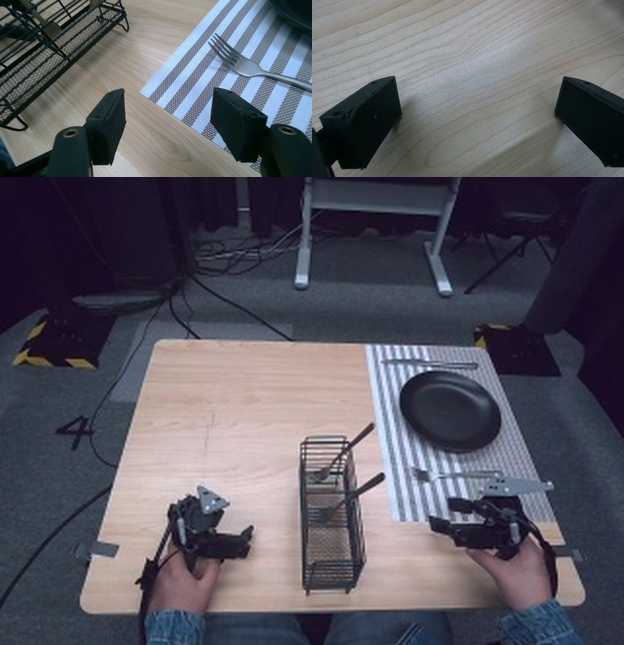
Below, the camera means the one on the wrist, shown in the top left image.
distance from camera to point (175, 155)? Measure in centimetres. Leave out the unit.
Answer: 14.5
What's the camera depth reading for the fork at (254, 69)? Measure in centimetres. Leave out the unit.
Answer: 17.2
quick check: point (242, 36) or point (135, 19) closer to cam?
Answer: point (242, 36)
Work out how far point (158, 34) is from the camera's viewpoint. Measure in centimetres. Leave out the unit.
Answer: 23.2
Which one's further back, point (194, 155) or point (193, 95)?
Answer: point (193, 95)
Determine the distance from the fork at (254, 69) to point (173, 55). Measure in centimetres. Leave out the unit.
Answer: 9.3
Depth estimate for point (173, 55), please. Measure in centimetres. Leave out the unit.
Answer: 20.6
How much distance lies between point (135, 19) and point (158, 34), point to point? Measure in centimetres. Leave out the unit.
Answer: 6.1
